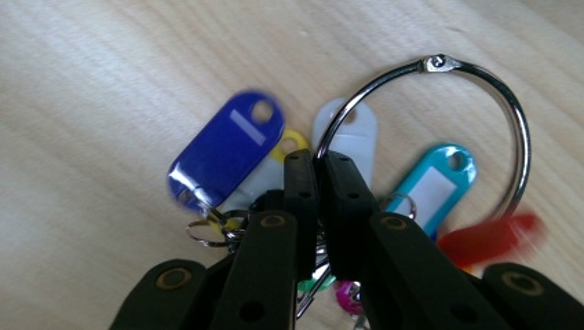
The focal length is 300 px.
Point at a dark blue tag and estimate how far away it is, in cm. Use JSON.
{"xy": [237, 138], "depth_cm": 10.3}
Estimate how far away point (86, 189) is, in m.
0.105
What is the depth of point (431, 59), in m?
0.102
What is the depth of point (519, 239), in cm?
13.0
